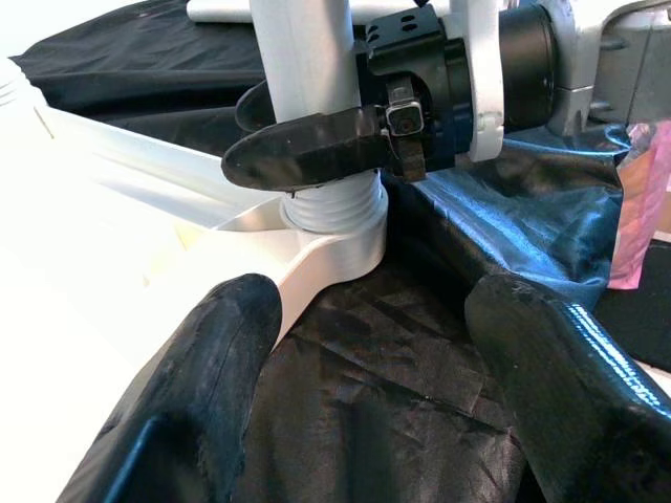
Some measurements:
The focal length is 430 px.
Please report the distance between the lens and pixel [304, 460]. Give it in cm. The camera is 14.4cm from pixel [304, 460].
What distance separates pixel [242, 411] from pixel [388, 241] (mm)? approx 144mm
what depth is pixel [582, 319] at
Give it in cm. Its depth is about 7.0cm.
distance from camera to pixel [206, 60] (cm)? About 37.1cm from the camera.
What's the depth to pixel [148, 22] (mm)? Estimated at 463mm.
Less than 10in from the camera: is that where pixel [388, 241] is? yes
